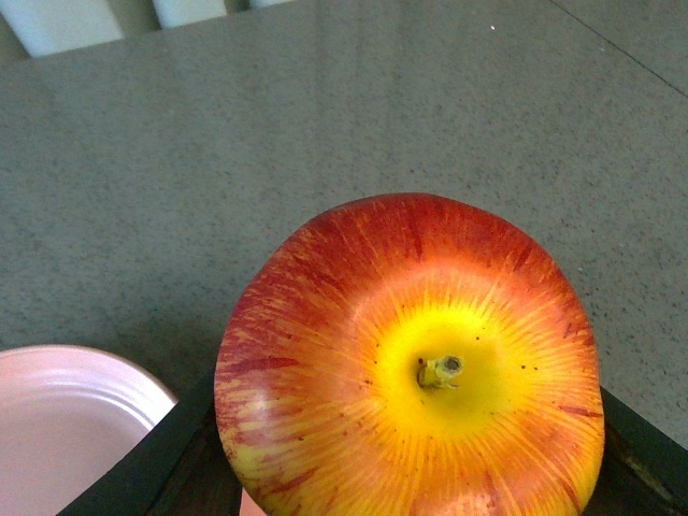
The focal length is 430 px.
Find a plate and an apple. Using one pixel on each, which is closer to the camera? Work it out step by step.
Plate: at (77, 405), depth ≈ 23.1 cm
Apple: at (406, 370), depth ≈ 6.9 cm
Comparison: 6.9 < 23.1
Answer: apple
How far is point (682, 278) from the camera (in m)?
0.30
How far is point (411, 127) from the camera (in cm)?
38.0
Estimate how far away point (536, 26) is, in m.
0.48
